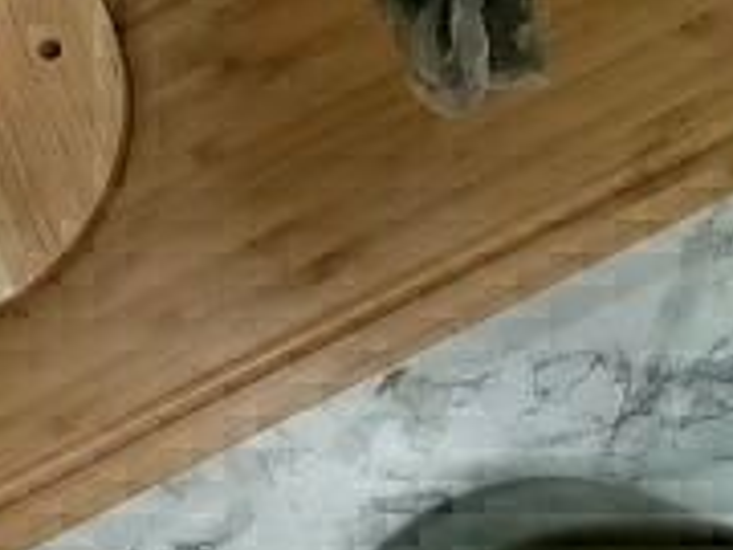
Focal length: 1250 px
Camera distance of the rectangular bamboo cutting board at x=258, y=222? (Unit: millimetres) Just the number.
400
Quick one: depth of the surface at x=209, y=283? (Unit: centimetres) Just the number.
39.7
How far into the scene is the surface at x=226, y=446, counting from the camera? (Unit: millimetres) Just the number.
397
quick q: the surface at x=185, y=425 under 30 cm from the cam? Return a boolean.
false
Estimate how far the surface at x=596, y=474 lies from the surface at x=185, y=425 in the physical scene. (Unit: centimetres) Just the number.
13.1
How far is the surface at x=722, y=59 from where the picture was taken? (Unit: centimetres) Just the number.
41.4
